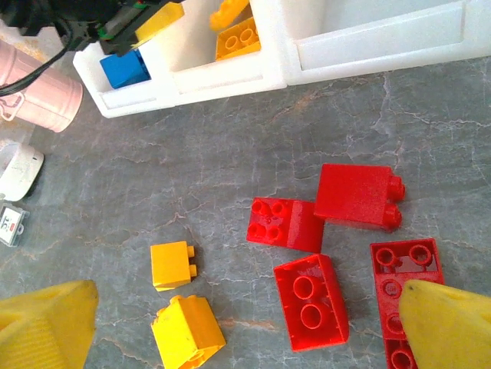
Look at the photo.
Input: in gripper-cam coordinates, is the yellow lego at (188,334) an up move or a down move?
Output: down
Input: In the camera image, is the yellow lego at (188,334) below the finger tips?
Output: yes
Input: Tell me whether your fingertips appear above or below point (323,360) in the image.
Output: above
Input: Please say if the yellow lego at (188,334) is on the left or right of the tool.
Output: left
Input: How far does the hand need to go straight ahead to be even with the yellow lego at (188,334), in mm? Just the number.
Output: 66
